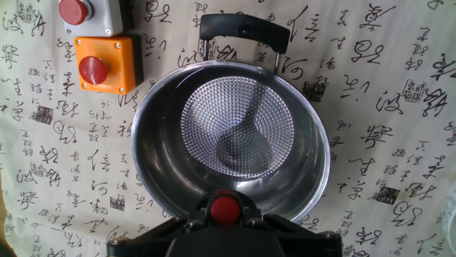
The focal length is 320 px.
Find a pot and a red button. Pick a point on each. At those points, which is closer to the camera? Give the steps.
Pot: at (142, 143), depth ≈ 48.5 cm
Red button: at (85, 14), depth ≈ 41.0 cm
Comparison: 41.0 < 48.5
Answer: red button
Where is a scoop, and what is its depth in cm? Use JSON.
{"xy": [244, 154], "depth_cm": 54.5}
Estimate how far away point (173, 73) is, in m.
0.410
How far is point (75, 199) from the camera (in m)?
0.661
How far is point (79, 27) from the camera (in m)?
0.442
